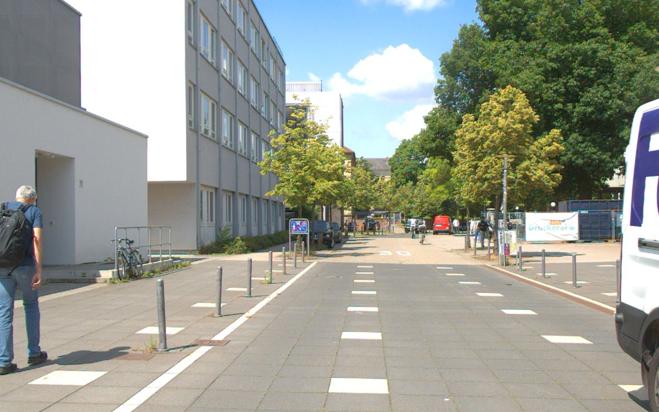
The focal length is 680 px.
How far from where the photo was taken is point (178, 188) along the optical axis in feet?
103

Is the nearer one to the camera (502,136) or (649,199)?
(649,199)

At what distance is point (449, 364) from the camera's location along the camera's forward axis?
25.0 ft

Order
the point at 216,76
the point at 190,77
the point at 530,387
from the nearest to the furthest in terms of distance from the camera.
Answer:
the point at 530,387 → the point at 190,77 → the point at 216,76

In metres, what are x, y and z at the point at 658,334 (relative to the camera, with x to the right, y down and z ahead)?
(2.56, 0.95, 5.26)

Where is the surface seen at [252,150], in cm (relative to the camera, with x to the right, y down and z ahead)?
(-534, -363, 4739)

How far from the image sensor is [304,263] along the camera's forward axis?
25525 millimetres

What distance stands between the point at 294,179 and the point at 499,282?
12.4m

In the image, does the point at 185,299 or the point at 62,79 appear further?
the point at 62,79

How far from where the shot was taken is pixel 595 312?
40.6 ft

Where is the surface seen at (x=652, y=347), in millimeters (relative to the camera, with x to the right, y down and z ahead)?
(2521, 1058, 5282)

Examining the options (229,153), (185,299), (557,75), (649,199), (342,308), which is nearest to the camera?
(649,199)

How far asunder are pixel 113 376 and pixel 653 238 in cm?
512

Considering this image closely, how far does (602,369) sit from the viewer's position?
7.25 metres

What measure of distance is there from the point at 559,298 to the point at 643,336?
9.41m

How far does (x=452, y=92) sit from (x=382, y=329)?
47389 millimetres

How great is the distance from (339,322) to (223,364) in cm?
344

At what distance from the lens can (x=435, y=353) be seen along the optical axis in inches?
320

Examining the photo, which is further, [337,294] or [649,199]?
[337,294]

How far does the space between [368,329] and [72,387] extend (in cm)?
475

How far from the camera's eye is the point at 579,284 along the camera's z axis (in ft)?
54.0

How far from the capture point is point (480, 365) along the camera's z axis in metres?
7.49

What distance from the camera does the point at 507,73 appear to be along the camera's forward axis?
46.3 m
